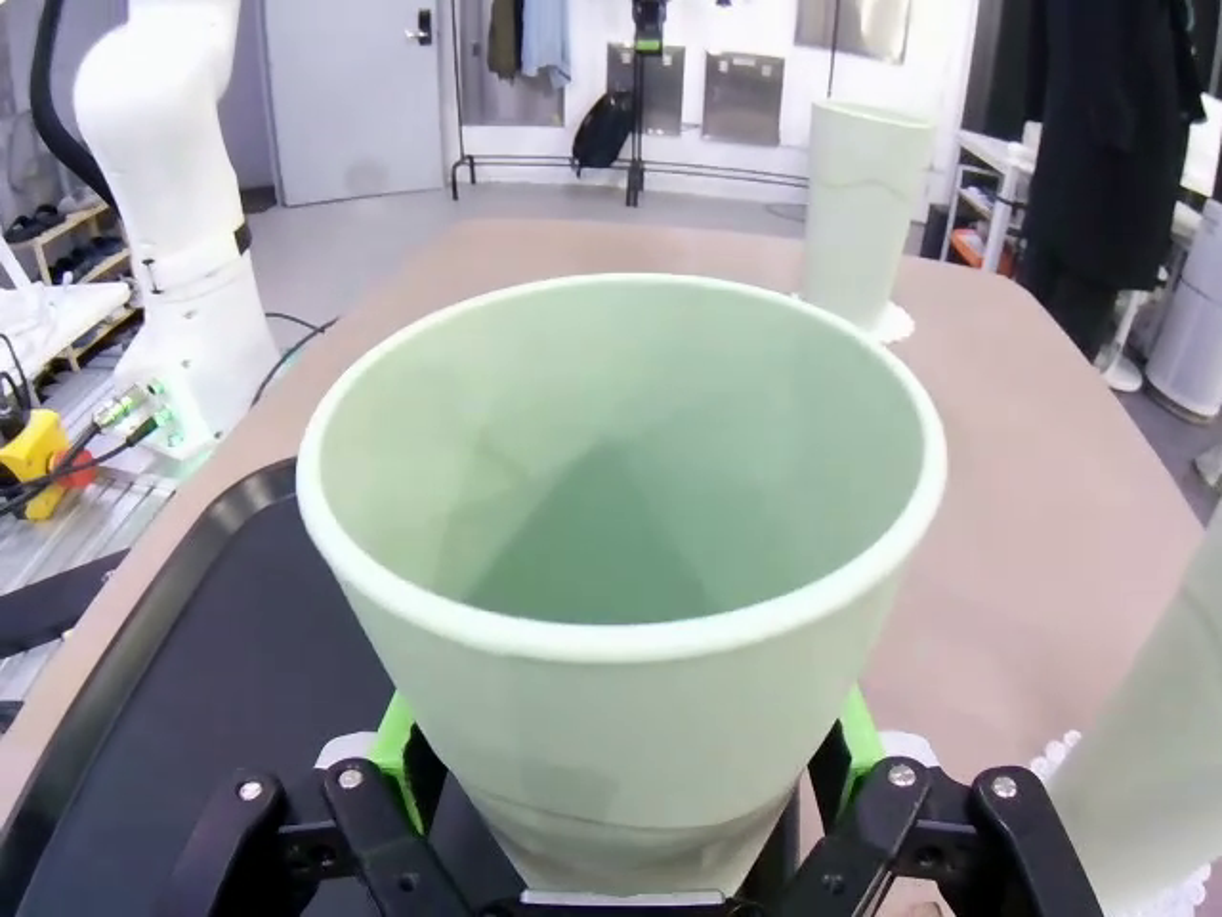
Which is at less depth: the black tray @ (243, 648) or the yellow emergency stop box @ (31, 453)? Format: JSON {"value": "black tray"}
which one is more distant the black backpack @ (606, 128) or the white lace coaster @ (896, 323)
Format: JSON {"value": "black backpack"}
